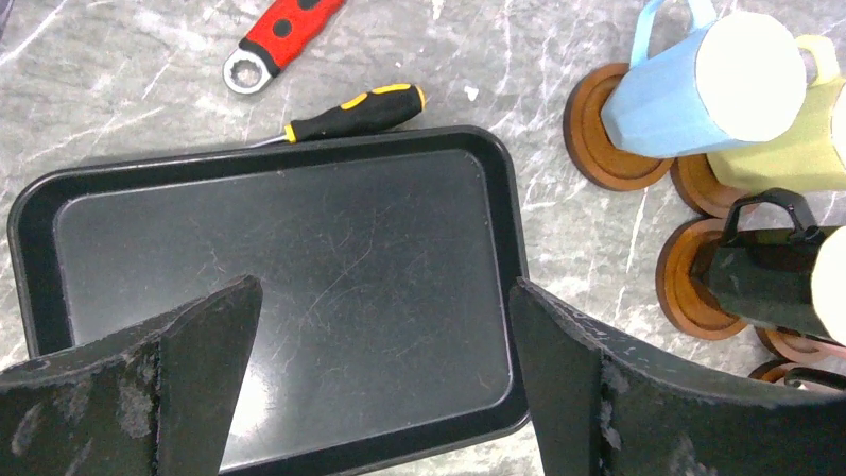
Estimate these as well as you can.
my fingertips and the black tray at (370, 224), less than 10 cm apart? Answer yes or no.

No.

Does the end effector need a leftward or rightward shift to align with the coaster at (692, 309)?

Right.

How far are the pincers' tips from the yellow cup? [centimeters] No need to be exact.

35 cm.

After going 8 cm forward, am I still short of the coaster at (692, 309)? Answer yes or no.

Yes.

